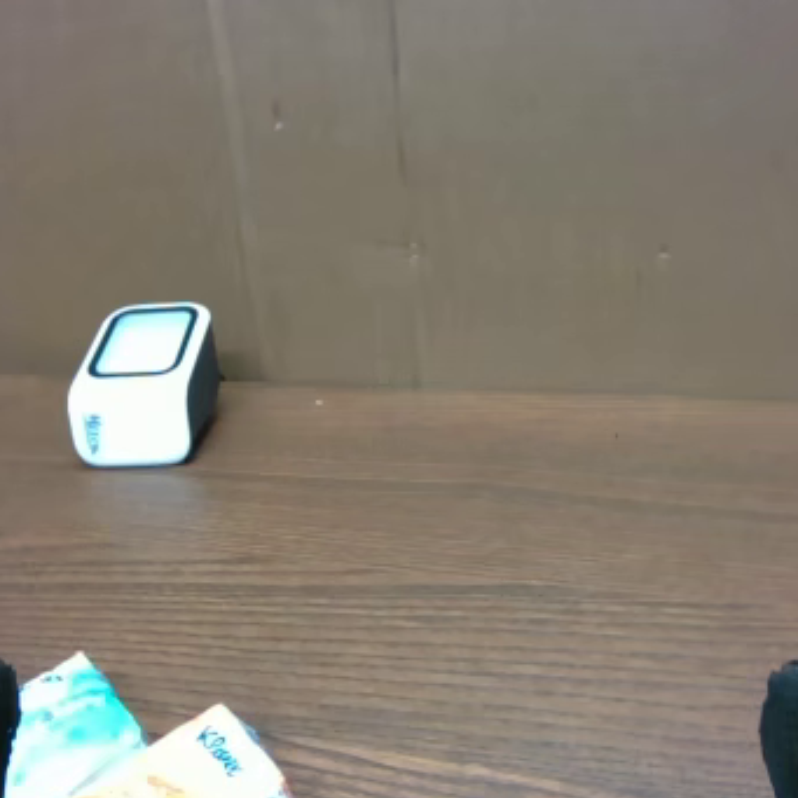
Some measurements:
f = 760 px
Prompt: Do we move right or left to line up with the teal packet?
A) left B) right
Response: A)

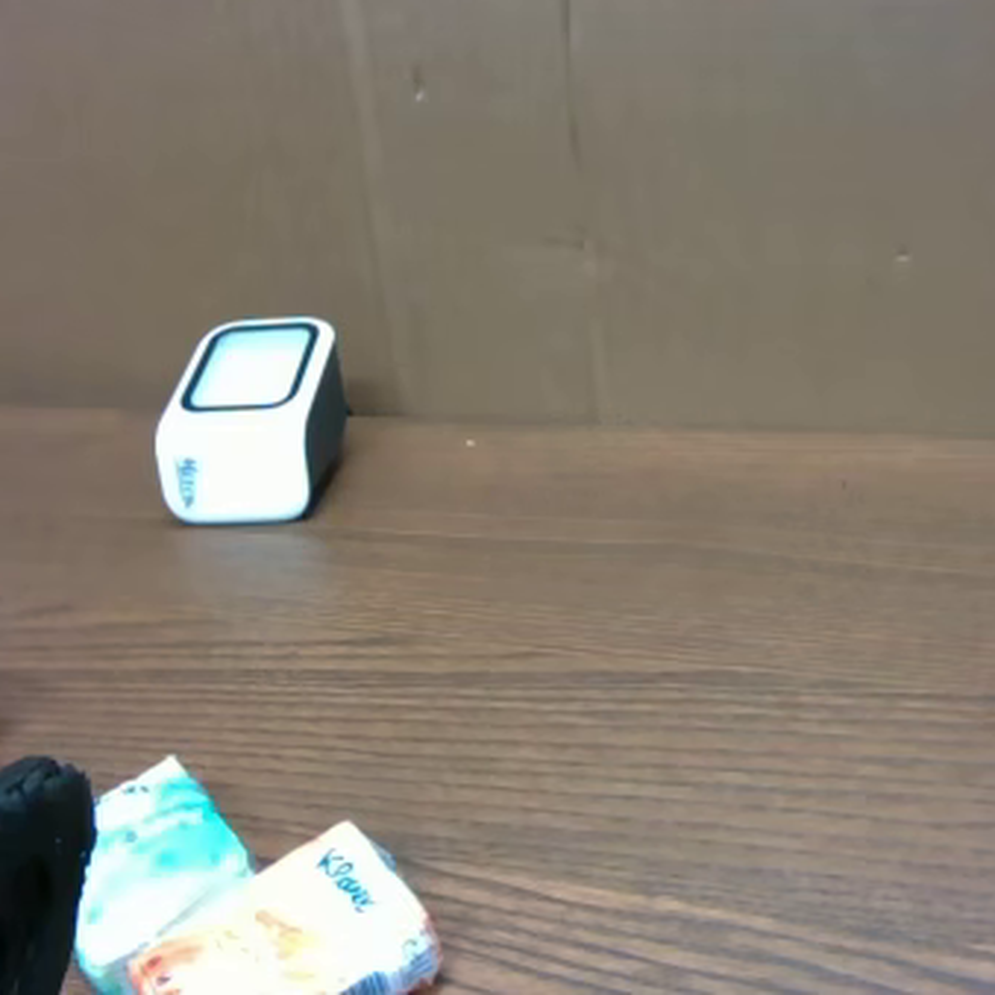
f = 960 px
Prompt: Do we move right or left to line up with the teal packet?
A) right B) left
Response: B)

